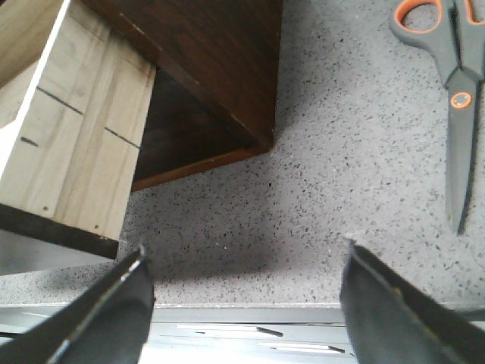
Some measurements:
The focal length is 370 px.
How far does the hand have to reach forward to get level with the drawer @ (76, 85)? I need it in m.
0.08 metres
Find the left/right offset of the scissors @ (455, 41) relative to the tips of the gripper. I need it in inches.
Right: 5 inches
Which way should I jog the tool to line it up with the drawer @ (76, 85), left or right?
Left
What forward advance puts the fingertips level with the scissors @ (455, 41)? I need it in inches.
6 inches
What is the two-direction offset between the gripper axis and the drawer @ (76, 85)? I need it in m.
Left: 0.08 metres, then up: 0.05 metres
